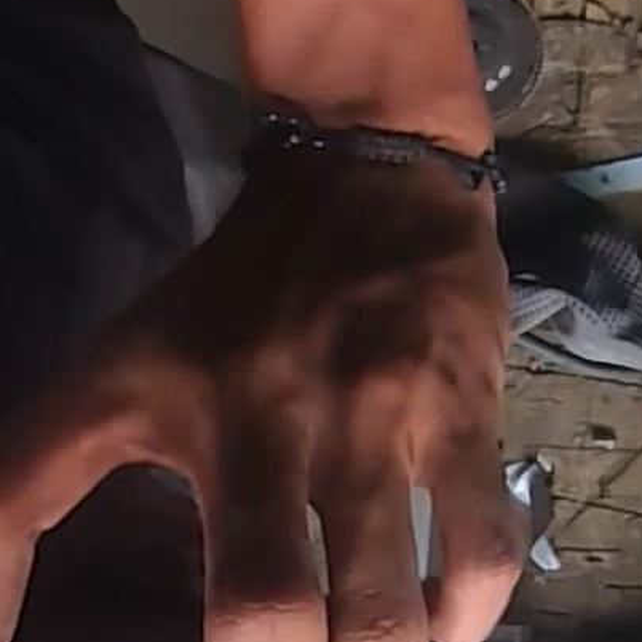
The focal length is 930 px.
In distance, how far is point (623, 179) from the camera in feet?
1.723

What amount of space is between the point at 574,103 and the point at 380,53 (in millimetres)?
353

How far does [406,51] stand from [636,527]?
36.6cm

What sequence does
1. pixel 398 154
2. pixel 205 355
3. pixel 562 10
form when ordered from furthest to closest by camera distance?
1. pixel 562 10
2. pixel 398 154
3. pixel 205 355

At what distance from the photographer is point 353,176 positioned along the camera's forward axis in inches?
8.78

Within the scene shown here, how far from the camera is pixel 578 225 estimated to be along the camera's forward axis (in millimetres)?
494

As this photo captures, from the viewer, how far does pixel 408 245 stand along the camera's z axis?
0.690 feet

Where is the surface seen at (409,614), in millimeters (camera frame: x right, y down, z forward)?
(17, 54, 173)

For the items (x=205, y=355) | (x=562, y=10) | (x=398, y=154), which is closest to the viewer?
(x=205, y=355)

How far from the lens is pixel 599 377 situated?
0.516 metres

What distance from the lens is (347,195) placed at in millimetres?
219

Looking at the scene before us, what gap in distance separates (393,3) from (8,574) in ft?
0.476

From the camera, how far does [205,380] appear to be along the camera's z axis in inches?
7.45

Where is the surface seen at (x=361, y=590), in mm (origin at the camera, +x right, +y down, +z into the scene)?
(8, 49, 174)

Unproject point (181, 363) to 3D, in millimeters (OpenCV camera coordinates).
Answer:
(-27, 8, 193)

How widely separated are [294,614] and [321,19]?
0.448 feet

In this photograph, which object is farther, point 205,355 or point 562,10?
point 562,10

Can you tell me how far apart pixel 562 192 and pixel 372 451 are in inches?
14.76

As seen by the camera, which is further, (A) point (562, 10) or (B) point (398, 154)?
(A) point (562, 10)

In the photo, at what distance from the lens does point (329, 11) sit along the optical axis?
221 millimetres

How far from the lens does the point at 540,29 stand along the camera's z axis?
549 millimetres

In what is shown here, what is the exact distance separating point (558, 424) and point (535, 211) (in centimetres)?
12.1
